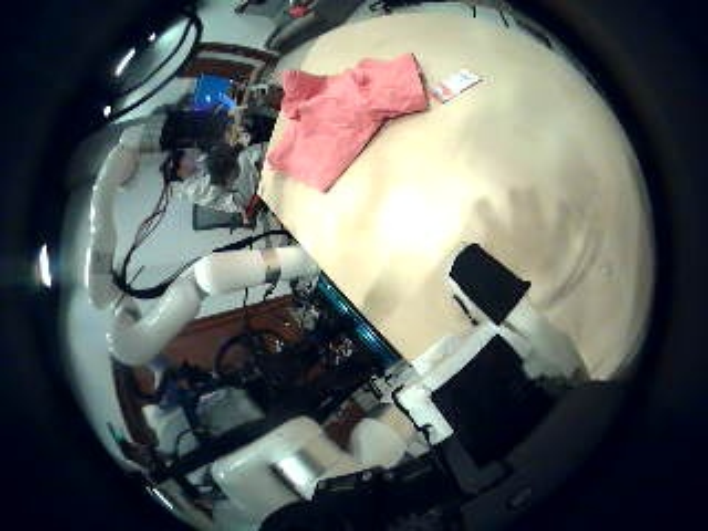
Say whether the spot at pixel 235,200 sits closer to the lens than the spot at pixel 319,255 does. No
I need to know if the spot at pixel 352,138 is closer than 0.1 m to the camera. No
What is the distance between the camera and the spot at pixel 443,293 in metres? About 0.23 m
